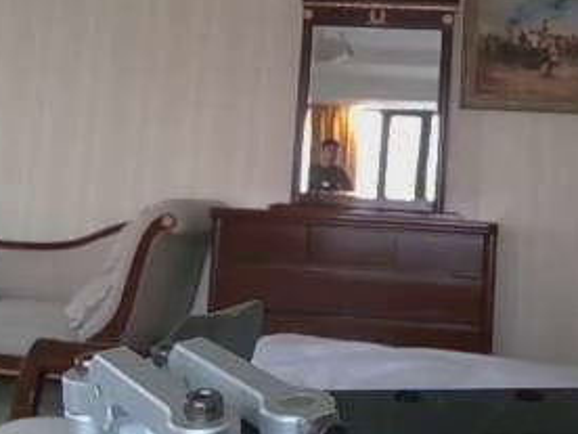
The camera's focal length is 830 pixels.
From the viewpoint of this photo, pixel (15,328) is 3.29 m away.
As the crow flies, pixel (86,258) to pixel (526,227) is 1.94 m.
Looking through the camera, pixel (526,227) is about 3.53 m away.
Pixel (86,258) sits 3.83 m from the camera.
The range from the camera to pixel (300,175) is 3.70 m.
Along the camera's viewing axis, pixel (19,87) is 4.01 m out.
The distance from the camera to pixel (164,78) comes out to 3.87 m.
